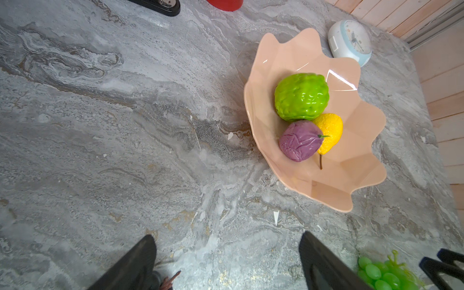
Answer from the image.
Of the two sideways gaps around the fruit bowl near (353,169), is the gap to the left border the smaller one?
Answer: no
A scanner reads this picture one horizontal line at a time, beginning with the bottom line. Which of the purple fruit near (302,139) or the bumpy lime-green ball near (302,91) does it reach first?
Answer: the purple fruit
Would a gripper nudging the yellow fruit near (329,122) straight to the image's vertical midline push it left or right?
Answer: left
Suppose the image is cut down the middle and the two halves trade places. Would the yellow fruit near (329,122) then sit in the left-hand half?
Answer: yes
